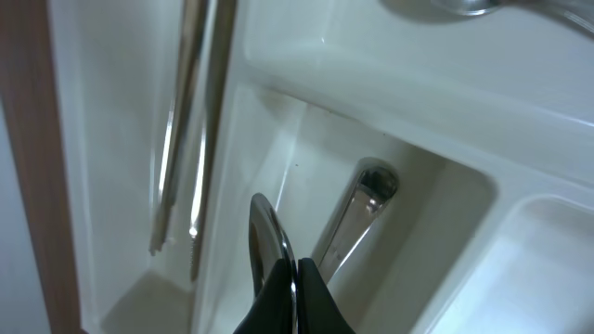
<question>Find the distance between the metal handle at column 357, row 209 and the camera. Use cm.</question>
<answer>around 16.2 cm</answer>
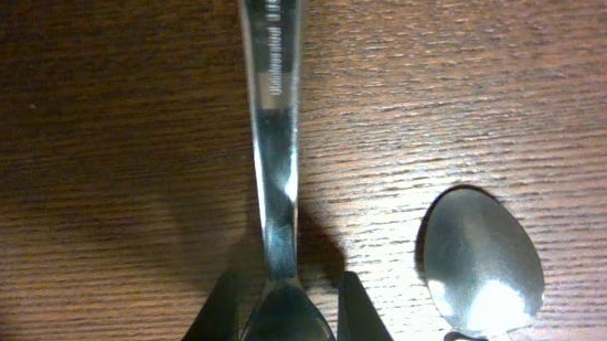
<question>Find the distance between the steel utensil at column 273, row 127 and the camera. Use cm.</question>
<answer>around 8.0 cm</answer>
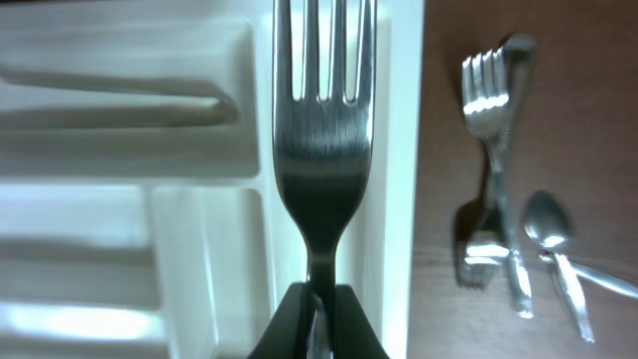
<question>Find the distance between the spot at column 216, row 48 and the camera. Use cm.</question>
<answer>around 24.0 cm</answer>
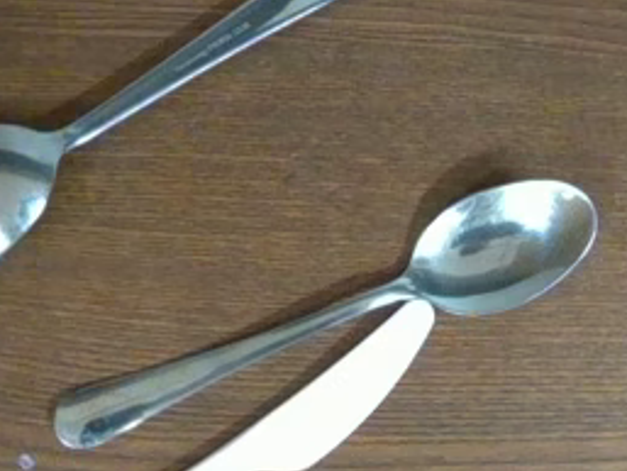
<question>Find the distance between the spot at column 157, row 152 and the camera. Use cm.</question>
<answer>around 28.4 cm</answer>
